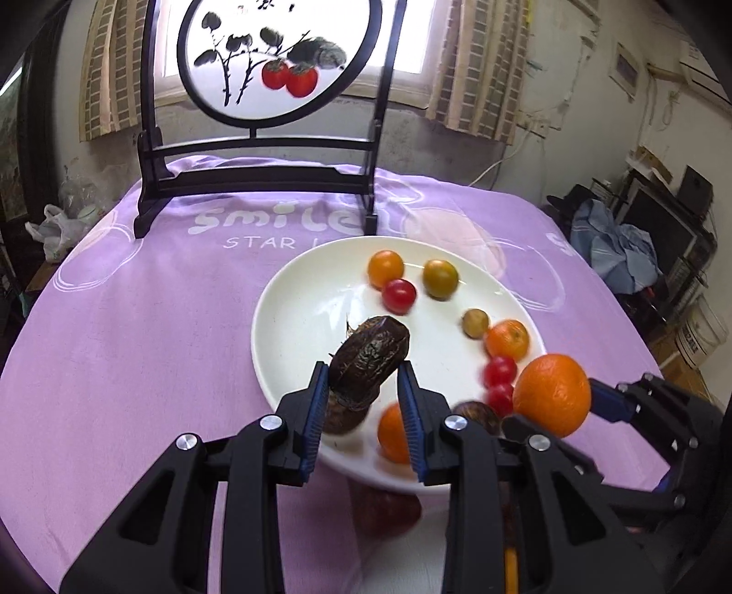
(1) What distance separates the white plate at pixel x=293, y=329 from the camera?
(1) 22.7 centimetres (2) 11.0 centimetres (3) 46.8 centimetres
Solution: (1) 22.7 centimetres
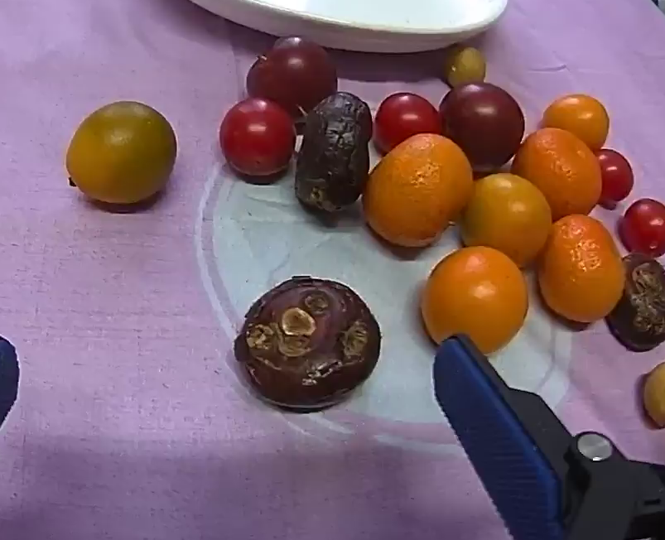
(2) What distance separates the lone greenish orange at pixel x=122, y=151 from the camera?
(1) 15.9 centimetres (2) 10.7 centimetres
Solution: (1) 15.9 centimetres
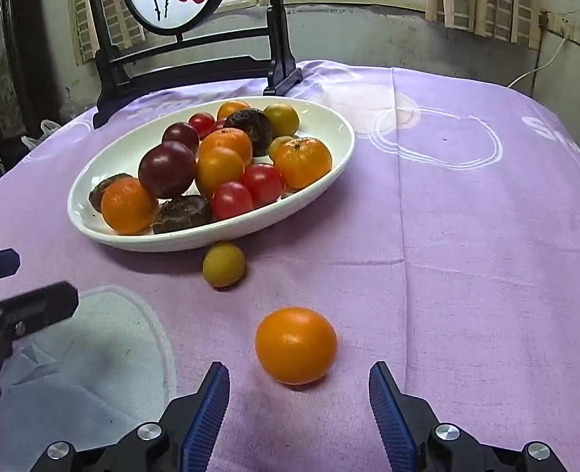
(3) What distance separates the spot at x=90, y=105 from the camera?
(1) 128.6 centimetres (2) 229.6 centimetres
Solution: (1) 128.6 centimetres
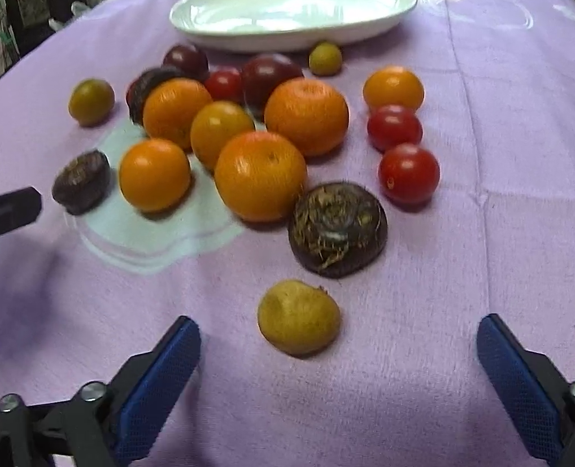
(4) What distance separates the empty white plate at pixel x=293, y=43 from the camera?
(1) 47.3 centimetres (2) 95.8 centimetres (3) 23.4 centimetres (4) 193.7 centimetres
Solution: (3) 23.4 centimetres
